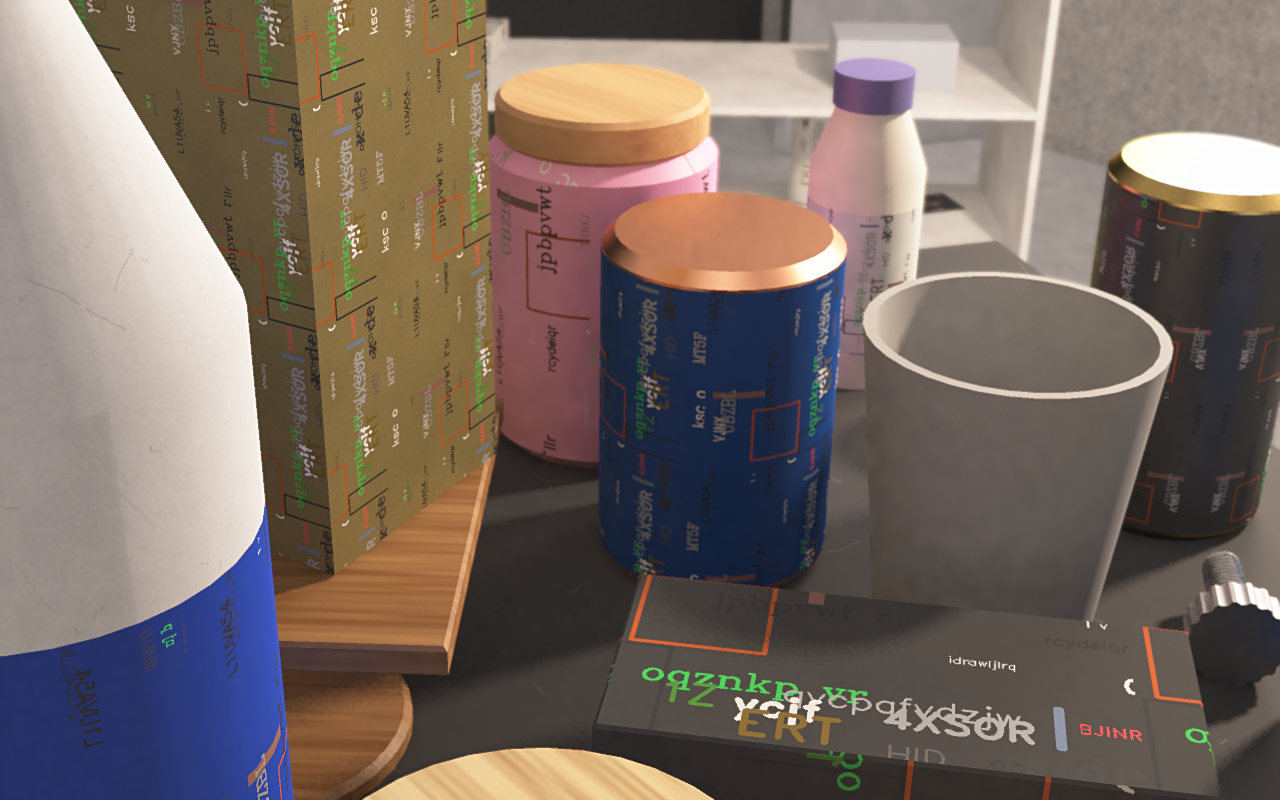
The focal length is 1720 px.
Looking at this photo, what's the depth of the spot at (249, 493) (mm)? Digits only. 274
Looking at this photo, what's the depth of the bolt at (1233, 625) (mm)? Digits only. 491
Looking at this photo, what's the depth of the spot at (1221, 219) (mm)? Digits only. 516
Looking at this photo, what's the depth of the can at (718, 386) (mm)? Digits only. 498
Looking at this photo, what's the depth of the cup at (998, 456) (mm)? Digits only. 423
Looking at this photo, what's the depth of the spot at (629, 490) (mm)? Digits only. 528
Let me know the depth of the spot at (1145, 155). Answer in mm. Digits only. 548
